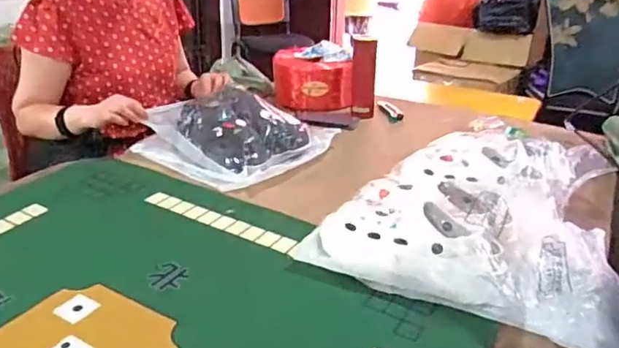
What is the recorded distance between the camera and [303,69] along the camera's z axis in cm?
152.2

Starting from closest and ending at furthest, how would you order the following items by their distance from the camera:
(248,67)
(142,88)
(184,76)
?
(142,88), (184,76), (248,67)

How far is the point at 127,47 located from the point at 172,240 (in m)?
0.603

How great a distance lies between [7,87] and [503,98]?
4.845 ft

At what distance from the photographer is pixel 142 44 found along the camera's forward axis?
4.364 ft

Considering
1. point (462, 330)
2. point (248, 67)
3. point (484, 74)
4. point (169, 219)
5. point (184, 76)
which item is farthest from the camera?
point (484, 74)

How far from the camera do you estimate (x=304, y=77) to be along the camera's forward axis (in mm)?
1528

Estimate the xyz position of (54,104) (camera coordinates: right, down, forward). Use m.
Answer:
(-0.579, -0.157, 1.239)

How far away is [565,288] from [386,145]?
2.334 feet

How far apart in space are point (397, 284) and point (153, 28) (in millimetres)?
935

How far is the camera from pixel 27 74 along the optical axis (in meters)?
1.206

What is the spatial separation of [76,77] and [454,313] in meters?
0.994

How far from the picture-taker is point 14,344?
0.677 metres

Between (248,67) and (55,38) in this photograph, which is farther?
(248,67)

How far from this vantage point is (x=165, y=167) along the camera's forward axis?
3.678ft

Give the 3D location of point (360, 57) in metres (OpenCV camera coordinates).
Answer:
(0.135, -0.308, 1.424)

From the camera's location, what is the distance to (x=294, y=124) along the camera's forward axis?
3.934 ft

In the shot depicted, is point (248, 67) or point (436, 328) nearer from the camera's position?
point (436, 328)

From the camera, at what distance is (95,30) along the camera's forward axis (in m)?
1.243

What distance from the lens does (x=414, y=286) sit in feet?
2.511

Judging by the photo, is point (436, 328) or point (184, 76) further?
point (184, 76)

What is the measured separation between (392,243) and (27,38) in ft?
2.993

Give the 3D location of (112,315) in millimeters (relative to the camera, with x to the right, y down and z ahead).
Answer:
(-259, 185, 724)
